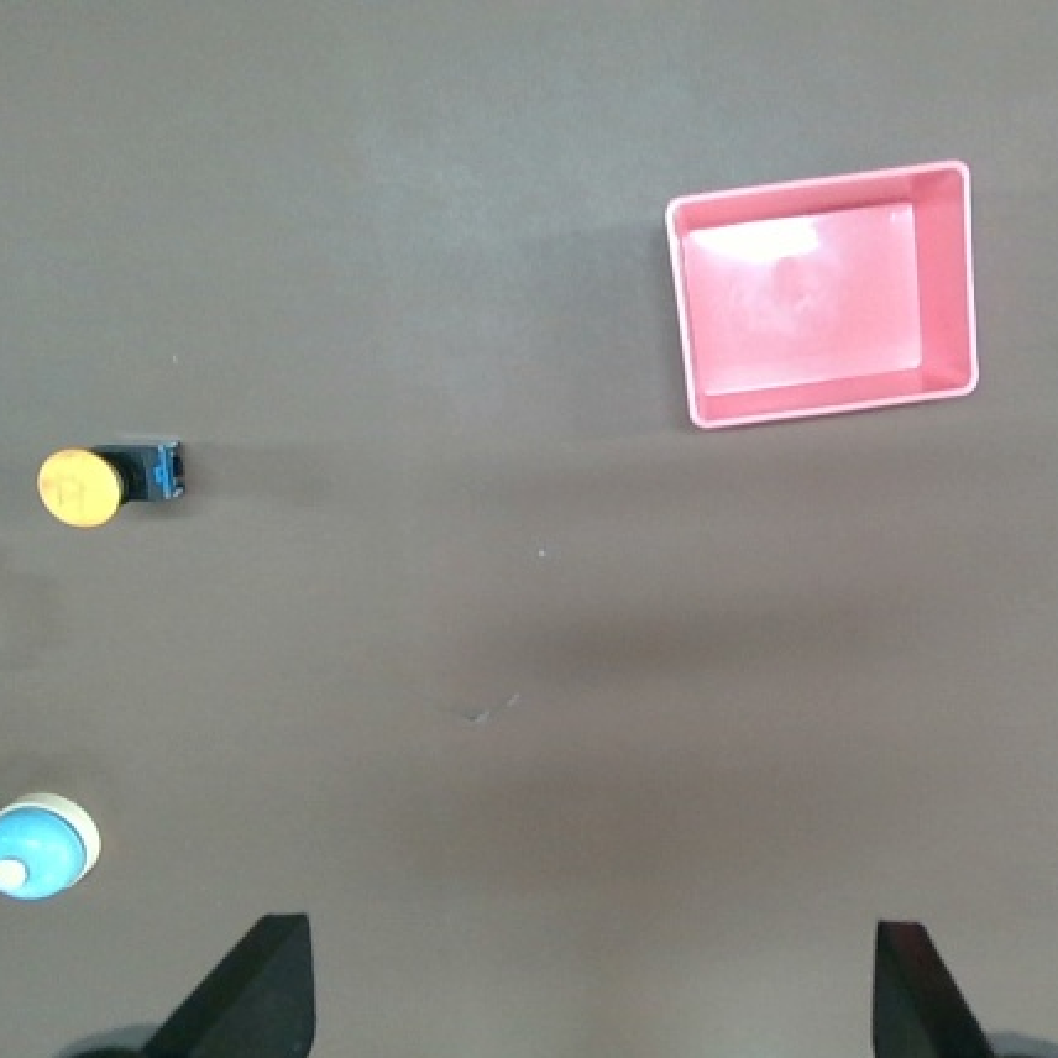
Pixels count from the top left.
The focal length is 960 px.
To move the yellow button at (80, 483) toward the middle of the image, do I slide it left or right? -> Right
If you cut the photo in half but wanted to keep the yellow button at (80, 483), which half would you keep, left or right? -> Left
